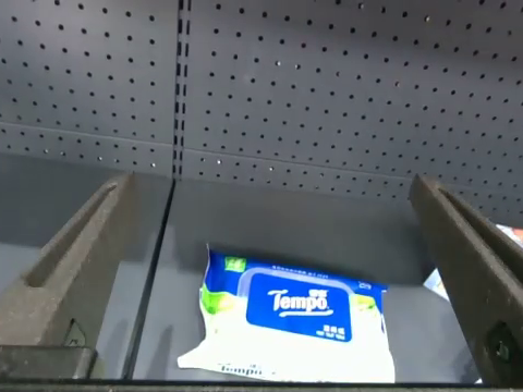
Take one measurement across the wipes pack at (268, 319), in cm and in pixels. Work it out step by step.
Physical size ≈ 17.6 cm
Edge pixels: (200, 309), (386, 336)
Size in pixels = √((386 − 200)² + (336 − 309)²) = 188 px
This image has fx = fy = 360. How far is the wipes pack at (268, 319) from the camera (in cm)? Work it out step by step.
Depth = focal length × physical size ÷ size in pixels = 360 × 17.6 ÷ 188 = 33.7 cm
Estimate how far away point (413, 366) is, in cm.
35.7
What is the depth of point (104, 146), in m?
0.493
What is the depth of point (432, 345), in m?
0.379
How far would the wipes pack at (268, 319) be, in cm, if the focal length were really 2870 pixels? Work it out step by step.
Depth = focal length × physical size ÷ size in pixels = 2870 × 17.6 ÷ 188 = 268.7 cm
